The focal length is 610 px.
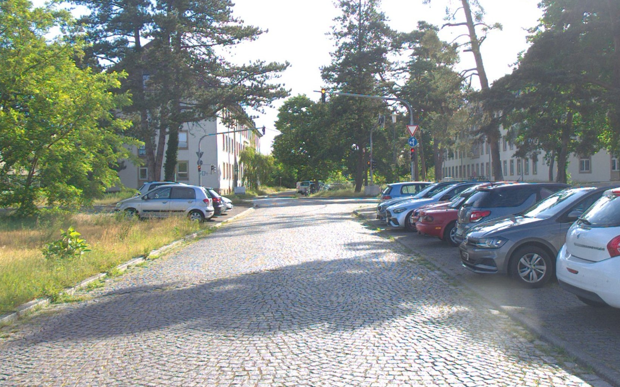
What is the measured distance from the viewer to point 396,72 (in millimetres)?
62113

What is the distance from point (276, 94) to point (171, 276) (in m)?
33.4

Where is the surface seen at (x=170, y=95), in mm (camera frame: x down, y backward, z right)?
(-6291, -41020, -9342)

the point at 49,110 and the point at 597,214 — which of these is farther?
the point at 49,110

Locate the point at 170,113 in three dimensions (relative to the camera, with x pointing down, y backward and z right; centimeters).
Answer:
(-502, -4012, -914)

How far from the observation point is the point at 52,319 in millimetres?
7450

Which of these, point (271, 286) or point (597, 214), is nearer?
point (597, 214)

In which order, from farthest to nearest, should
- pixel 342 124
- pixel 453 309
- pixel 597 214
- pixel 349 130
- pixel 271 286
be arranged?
pixel 349 130, pixel 342 124, pixel 271 286, pixel 453 309, pixel 597 214

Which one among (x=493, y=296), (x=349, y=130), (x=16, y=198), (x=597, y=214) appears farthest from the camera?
(x=349, y=130)

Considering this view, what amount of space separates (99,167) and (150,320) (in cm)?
1730

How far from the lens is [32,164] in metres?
22.7

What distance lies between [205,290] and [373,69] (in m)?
56.0

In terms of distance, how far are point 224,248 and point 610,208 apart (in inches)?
385

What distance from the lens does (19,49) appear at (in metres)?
21.6

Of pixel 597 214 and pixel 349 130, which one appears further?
pixel 349 130

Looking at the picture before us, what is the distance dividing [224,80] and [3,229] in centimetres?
3091

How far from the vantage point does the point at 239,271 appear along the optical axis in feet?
35.4

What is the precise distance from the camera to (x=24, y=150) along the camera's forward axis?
67.6 feet

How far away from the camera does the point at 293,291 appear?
848 cm

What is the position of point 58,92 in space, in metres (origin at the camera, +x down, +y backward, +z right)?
(-3.34, -21.34, -8.74)

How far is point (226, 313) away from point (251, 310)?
309 mm

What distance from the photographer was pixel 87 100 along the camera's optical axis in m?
21.3

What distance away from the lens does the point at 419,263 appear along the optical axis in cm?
1208
